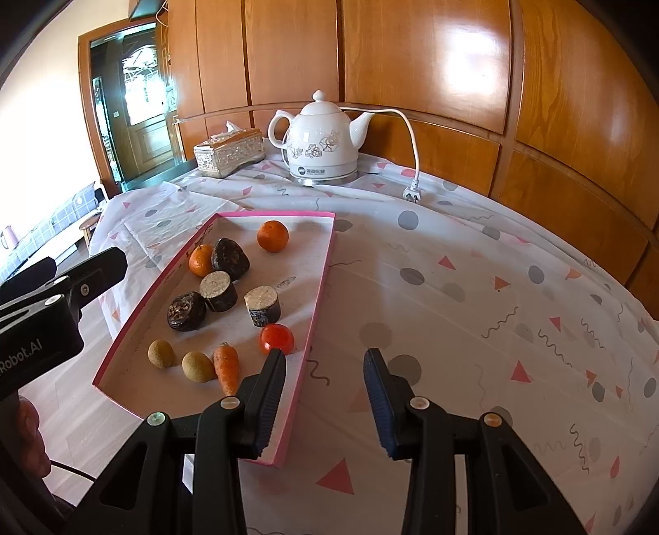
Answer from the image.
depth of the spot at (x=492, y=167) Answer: 0.368 m
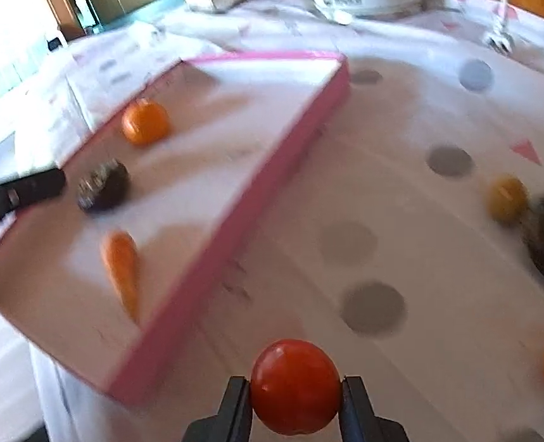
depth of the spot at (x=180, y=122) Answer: 0.343 m
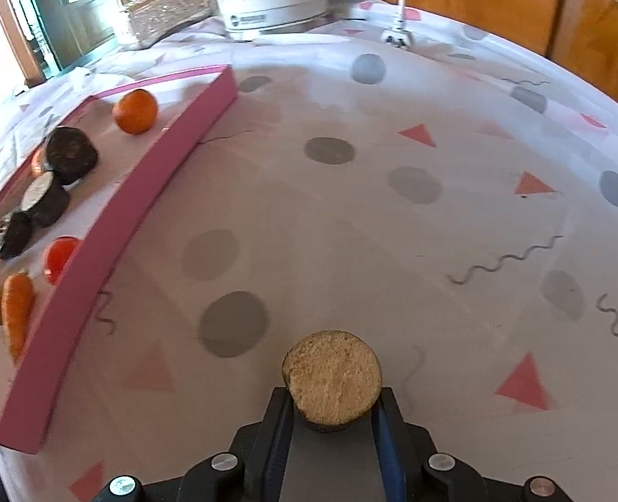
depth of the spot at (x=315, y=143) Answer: 0.215 m
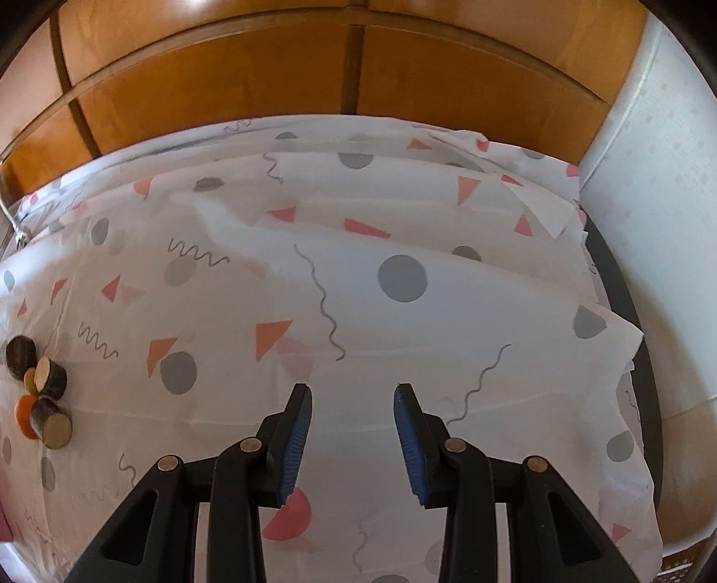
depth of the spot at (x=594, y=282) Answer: 0.239 m
